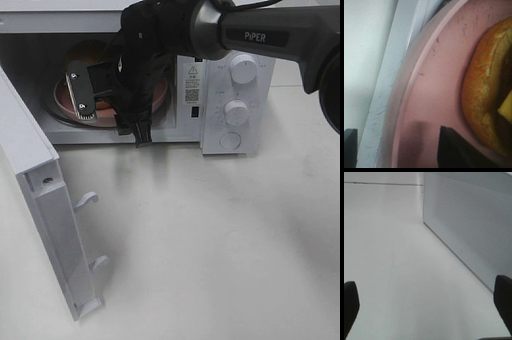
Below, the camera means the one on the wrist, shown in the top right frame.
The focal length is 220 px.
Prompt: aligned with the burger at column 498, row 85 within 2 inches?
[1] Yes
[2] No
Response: 2

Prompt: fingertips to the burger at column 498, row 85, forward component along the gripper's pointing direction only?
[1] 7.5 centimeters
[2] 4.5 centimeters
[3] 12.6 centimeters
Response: 2

